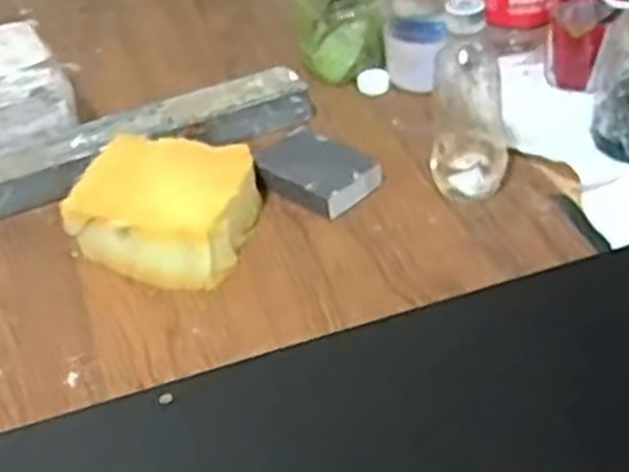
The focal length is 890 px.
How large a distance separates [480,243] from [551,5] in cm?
32.4

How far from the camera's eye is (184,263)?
0.70m

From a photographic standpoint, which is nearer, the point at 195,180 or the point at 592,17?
the point at 195,180

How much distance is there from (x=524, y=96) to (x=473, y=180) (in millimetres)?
232

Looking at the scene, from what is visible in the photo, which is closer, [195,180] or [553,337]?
[195,180]

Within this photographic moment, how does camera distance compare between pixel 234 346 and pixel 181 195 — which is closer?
pixel 234 346

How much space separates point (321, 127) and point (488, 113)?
19.3 centimetres

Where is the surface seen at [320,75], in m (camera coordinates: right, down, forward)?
(0.007, -0.169, 0.952)

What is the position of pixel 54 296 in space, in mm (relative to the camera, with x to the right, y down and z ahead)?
(-206, 49, 721)

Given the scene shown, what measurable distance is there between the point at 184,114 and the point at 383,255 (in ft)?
0.85

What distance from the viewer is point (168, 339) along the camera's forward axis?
0.67 meters

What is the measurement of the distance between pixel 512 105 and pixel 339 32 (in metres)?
0.20

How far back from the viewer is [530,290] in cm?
95.6

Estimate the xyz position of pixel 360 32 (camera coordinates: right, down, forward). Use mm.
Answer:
(48, -210, 940)

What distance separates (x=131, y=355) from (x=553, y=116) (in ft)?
1.66

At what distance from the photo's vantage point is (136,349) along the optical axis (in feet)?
2.19

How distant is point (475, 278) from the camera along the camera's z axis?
2.245 ft

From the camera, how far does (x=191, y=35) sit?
42.99 inches

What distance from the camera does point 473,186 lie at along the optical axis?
2.487ft

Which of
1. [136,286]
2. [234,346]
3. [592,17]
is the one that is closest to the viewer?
[234,346]

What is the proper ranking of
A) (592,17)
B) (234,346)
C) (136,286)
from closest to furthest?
1. (234,346)
2. (136,286)
3. (592,17)

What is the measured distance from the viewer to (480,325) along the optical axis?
3.297ft

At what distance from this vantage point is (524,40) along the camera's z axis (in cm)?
96.3
